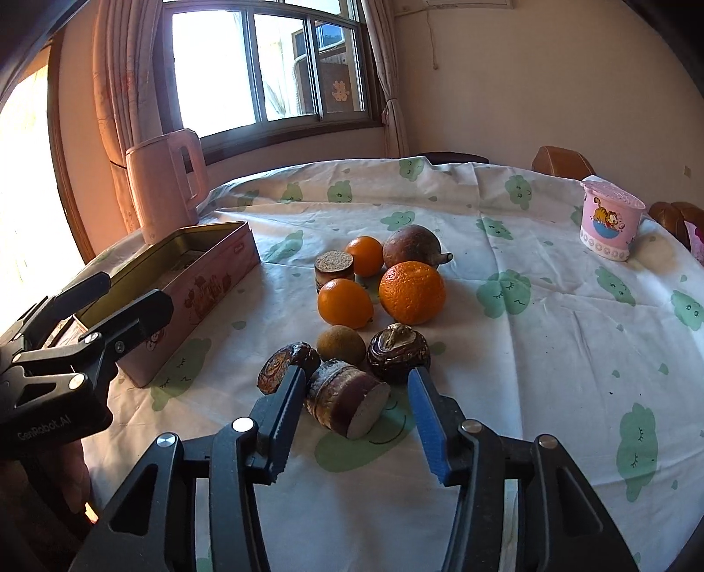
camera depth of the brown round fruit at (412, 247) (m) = 0.201
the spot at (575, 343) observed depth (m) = 0.146
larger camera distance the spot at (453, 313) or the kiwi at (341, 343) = spot at (453, 313)
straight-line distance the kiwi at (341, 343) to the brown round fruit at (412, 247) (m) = 0.096
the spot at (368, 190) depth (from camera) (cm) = 40.1
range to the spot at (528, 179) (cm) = 32.8
